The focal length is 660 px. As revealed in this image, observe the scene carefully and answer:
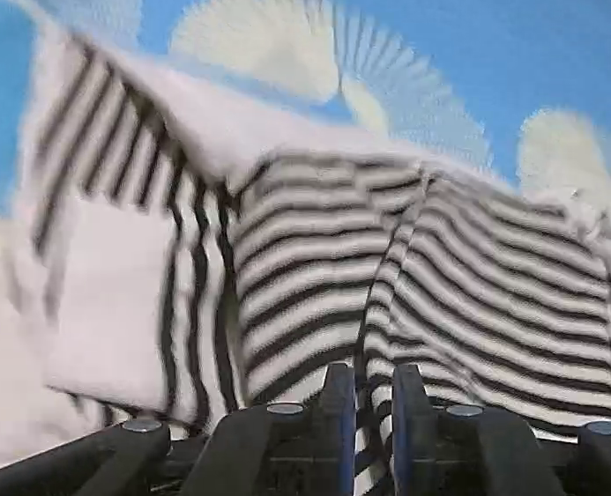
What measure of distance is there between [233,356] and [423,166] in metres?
0.221

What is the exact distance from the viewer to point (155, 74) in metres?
0.426

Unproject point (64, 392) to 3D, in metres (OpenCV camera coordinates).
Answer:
(-0.117, 0.070, 0.296)

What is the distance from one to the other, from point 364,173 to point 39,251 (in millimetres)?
227

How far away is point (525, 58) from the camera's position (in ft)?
2.208

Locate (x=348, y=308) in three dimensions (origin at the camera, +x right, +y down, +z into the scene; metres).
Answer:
(0.024, 0.034, 0.368)

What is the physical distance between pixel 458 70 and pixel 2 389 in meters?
0.493

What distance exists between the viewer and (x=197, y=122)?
417 millimetres

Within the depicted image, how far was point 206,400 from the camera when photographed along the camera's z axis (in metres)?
0.322

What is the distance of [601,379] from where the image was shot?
1.427 ft

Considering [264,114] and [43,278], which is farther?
[264,114]

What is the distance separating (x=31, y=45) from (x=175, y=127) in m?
0.120

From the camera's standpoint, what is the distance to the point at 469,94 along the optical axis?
1.922 feet

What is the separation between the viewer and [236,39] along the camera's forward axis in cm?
49.3

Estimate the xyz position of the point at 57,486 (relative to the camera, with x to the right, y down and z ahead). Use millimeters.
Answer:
(-34, 33, 81)

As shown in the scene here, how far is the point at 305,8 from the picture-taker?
55.3cm

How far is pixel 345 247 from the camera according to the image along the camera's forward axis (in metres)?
0.396

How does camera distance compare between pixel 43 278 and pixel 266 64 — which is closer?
pixel 43 278

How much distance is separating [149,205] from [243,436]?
0.950ft

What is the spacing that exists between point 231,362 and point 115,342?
0.062 m
